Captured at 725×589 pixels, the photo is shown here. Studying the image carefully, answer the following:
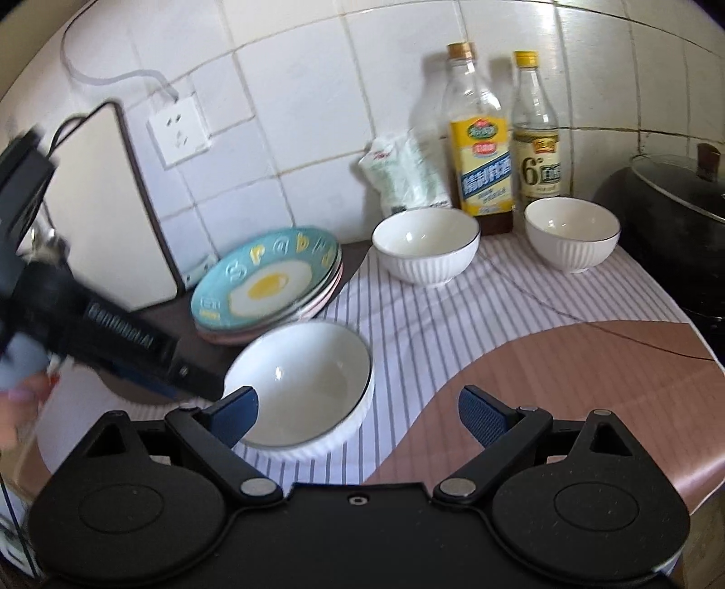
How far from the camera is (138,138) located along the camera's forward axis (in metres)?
0.396

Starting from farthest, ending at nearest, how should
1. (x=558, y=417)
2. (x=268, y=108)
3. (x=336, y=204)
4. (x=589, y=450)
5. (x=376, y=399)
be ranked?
(x=336, y=204) → (x=268, y=108) → (x=376, y=399) → (x=558, y=417) → (x=589, y=450)

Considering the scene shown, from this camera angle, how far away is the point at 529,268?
0.361 m

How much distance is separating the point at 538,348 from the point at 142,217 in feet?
1.853

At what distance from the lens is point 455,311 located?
33.7 centimetres

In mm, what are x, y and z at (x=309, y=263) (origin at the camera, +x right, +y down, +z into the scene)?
(-62, -67, 430)

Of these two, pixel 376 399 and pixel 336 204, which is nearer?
pixel 376 399

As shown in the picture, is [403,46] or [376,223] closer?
[403,46]

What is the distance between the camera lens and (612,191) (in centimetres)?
43.2

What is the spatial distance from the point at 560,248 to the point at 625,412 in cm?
18.0

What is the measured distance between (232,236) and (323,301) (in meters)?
0.267

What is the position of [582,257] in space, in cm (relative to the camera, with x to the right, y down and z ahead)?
(23.6, -6.1, 29.2)

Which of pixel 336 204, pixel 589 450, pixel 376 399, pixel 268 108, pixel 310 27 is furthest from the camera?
pixel 336 204

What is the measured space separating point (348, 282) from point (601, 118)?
483mm

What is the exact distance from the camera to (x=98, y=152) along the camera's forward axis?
14.77 inches

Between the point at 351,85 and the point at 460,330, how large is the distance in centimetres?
34.1

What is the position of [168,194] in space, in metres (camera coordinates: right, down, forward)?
(-0.311, -0.199, 0.468)

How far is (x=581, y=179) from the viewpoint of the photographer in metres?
0.430

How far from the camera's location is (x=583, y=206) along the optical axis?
342 millimetres

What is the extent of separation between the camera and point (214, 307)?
40.2 cm

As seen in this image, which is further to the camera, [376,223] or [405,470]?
[376,223]

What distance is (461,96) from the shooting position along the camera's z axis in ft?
1.151

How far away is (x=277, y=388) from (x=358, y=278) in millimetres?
191
